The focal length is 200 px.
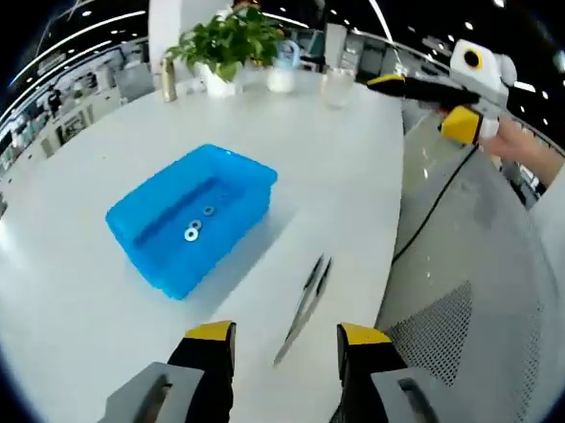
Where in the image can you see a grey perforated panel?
(448, 340)

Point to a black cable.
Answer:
(430, 216)

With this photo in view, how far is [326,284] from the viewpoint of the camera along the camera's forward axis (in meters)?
0.193

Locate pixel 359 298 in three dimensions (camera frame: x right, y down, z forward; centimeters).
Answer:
(7.9, 8.8, 18.4)

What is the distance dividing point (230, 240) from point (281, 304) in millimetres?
82

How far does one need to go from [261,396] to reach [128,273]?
18.8cm

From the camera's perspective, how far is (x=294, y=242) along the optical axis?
226 millimetres

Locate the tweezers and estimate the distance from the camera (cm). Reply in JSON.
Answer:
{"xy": [303, 307], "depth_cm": 17.4}

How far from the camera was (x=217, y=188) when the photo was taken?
0.272 meters

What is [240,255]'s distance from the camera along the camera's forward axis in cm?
20.8

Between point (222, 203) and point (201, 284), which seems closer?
point (201, 284)

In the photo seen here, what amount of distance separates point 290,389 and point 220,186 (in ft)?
0.846

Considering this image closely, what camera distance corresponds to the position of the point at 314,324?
16.3cm

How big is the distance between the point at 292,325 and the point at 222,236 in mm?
105

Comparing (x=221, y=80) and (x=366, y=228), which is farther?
(x=221, y=80)

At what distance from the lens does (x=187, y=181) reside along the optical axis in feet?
0.811

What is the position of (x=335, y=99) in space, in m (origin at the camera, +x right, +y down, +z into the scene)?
(0.167, -0.366, 0.565)

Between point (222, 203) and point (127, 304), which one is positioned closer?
point (127, 304)

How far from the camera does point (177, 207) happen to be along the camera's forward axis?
9.43 inches

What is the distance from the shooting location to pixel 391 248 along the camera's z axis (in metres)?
0.231
